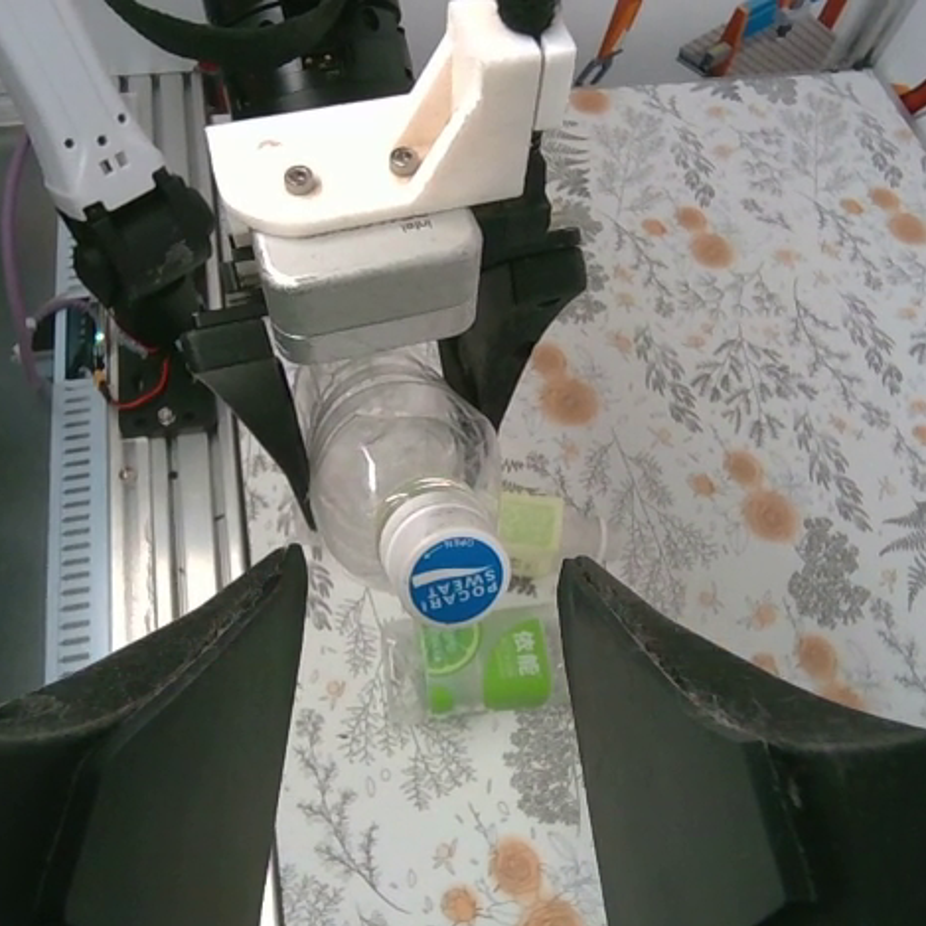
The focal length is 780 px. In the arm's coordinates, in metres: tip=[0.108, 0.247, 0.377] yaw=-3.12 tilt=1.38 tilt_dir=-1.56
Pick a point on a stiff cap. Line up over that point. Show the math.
Stiff cap: at (455, 577)
Going straight down, the gripper lands at: (387, 795)
Gap right in the image ≈ 0.009 m
Gap up in the image ≈ 0.015 m
Image right, in the arm's axes = (cos(yaw), sin(yaw)) = (cos(-3.12), sin(-3.12)) = (-1.000, -0.022)
Image up, in the arm's axes = (-sin(yaw), cos(yaw)) = (0.022, -1.000)
Move = gap right × image right + gap up × image up = 0.009 × (-1.000, -0.022) + 0.015 × (0.022, -1.000) = (-0.009, -0.015) m
Target = tip + move = (0.108, 0.247) + (-0.009, -0.015) = (0.099, 0.232) m
Length of the move = √((-0.009)² + (-0.015)²) = 0.017 m
Already lined up (within 0.02 m)? 0.017 < 0.02, so yes
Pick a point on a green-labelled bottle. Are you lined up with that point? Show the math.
Green-labelled bottle: at (486, 670)
Going straight down, the gripper lands at: (387, 795)
Gap right in the image ≈ 0.054 m
Gap up in the image ≈ 0.064 m
Image right, in the arm's axes = (cos(yaw), sin(yaw)) = (cos(-3.12), sin(-3.12)) = (-1.000, -0.022)
Image up, in the arm's axes = (-sin(yaw), cos(yaw)) = (0.022, -1.000)
Move = gap right × image right + gap up × image up = 0.054 × (-1.000, -0.022) + 0.064 × (0.022, -1.000) = (-0.053, -0.065) m
Target = tip + move = (0.108, 0.247) + (-0.053, -0.065) = (0.055, 0.182) m
Length of the move = √((-0.053)² + (-0.065)²) = 0.084 m
Lined up (within 0.02 m)? 0.084 ≥ 0.02, so no
